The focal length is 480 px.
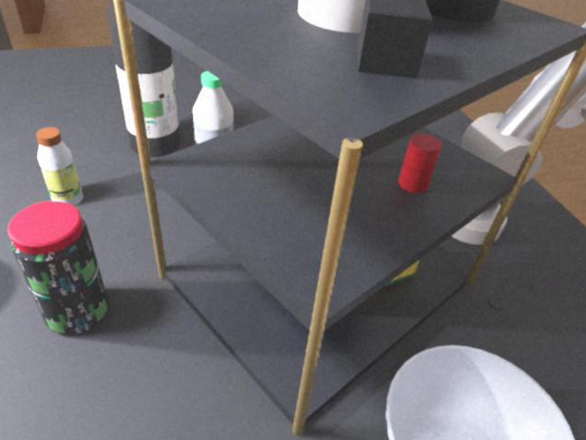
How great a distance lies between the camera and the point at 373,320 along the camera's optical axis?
599mm

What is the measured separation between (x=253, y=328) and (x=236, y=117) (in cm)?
51.8

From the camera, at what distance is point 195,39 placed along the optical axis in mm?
352

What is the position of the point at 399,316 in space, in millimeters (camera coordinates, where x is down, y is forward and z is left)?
(122, 607, -135)

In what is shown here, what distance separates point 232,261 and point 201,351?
0.445ft

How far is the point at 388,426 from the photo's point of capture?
0.45m

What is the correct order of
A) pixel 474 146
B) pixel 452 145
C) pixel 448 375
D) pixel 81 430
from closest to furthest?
pixel 81 430 < pixel 448 375 < pixel 452 145 < pixel 474 146

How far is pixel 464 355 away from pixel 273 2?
1.364 ft

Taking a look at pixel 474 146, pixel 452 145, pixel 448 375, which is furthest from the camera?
pixel 474 146

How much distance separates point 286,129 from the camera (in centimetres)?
59.3

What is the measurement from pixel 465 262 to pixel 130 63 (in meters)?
0.53

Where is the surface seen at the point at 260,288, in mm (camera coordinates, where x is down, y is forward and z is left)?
(89, 623, 43)

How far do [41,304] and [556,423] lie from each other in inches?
21.90

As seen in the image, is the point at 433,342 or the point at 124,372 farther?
the point at 433,342

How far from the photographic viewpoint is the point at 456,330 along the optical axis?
2.018 ft

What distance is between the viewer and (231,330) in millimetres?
572

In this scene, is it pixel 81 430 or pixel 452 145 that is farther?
pixel 452 145

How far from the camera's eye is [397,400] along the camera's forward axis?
0.50m

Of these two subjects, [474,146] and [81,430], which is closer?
[81,430]

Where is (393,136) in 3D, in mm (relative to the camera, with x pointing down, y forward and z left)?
(-51, 292, -62)

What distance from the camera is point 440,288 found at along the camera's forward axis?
64.7cm

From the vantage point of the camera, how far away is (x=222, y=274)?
2.086 feet

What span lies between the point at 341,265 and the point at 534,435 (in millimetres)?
282
